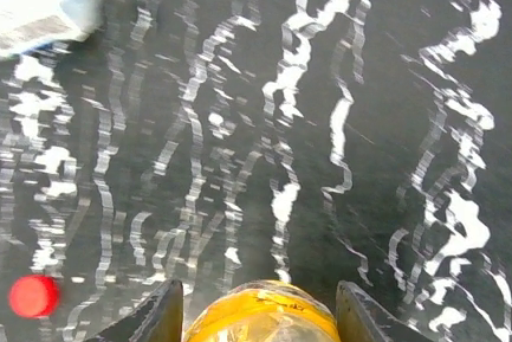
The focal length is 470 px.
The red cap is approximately 1.4 inches in width.
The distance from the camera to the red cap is 13.7 inches.
